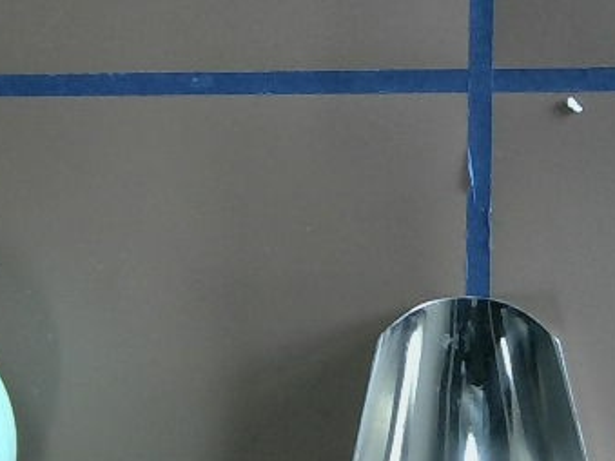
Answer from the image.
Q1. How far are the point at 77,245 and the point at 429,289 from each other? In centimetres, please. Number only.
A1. 15.4

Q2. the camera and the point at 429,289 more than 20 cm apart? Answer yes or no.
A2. yes

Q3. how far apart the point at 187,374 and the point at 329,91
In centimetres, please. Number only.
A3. 13.4

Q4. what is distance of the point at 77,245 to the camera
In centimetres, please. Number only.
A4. 38.2

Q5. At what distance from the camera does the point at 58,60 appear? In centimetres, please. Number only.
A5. 38.2

